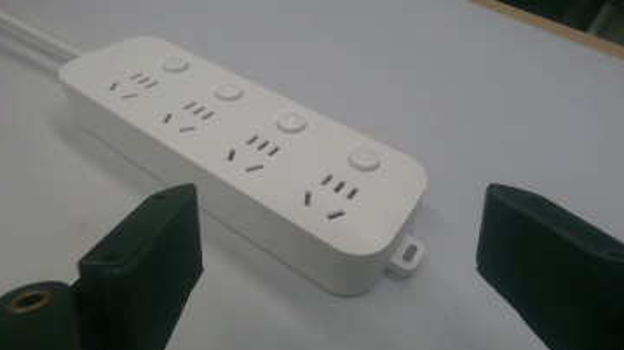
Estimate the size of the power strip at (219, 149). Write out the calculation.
Physical size ≈ 21.0 cm
Edge pixels: (61, 70), (422, 250)
Size in pixels = √((422 − 61)² + (250 − 70)²) = 403 px
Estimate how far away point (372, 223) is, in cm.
14.8
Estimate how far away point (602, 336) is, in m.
0.067
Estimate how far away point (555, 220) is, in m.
0.077
